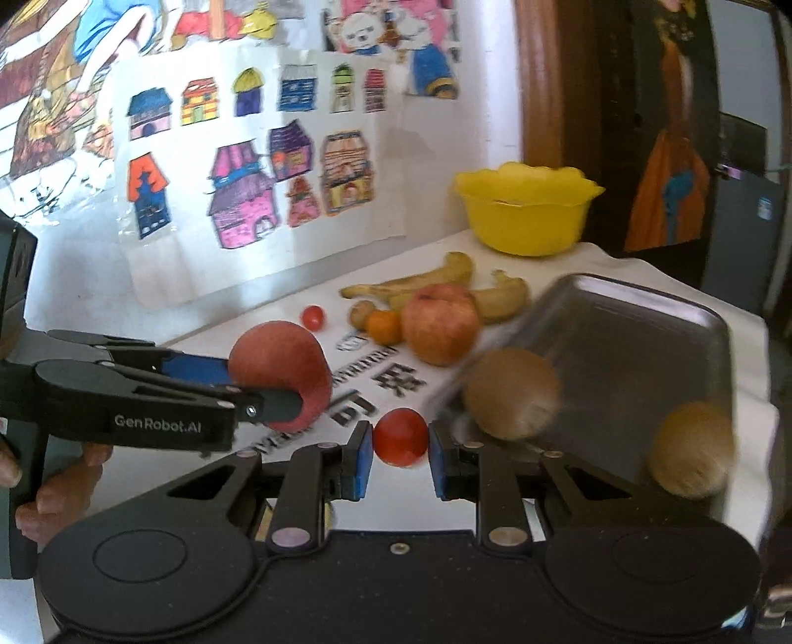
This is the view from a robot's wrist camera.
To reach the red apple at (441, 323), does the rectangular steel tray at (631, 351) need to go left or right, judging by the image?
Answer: left
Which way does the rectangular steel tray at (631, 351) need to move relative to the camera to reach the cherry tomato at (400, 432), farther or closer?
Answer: closer
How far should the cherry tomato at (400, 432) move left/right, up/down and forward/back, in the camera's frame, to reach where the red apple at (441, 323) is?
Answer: right by 1.2 inches, up by 1.9 inches, forward by 5.0 inches
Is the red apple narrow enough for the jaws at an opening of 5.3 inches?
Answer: yes
